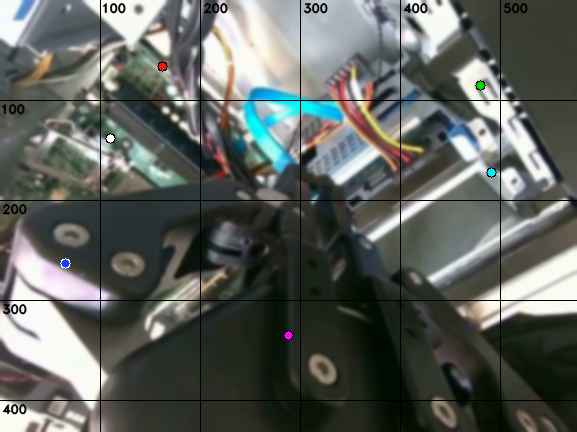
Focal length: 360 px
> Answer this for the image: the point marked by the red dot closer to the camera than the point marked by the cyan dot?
no
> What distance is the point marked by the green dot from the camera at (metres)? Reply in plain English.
From the lens, the point marked by the green dot is about 0.15 m away.
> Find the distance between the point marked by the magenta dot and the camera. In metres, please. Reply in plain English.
From where the picture was taken, the point marked by the magenta dot is about 0.07 m away.
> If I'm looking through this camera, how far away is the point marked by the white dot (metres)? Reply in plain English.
The picture puts the point marked by the white dot at a depth of 0.32 m.
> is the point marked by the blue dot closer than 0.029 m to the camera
no
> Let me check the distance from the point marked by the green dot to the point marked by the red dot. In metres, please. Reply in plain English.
The point marked by the red dot lies at a distance from the point marked by the green dot of about 0.24 m.
